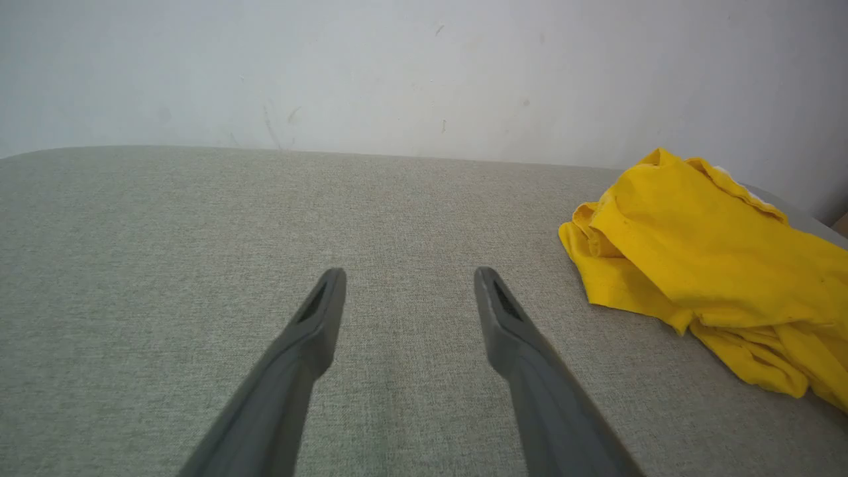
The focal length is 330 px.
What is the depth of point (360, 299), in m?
0.201
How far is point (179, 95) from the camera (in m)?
0.444
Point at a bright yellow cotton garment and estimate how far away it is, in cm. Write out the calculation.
Location: (693, 257)
Endpoints: (695, 335), (763, 202)
Span in the image = √((763 − 695)² + (335 − 202)²) = 149 px
Physical span ≈ 9.4 cm
Depth = focal length × physical span / span in the image = 330 × 9.4 / 149 = 20.8 cm
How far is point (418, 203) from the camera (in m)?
0.296
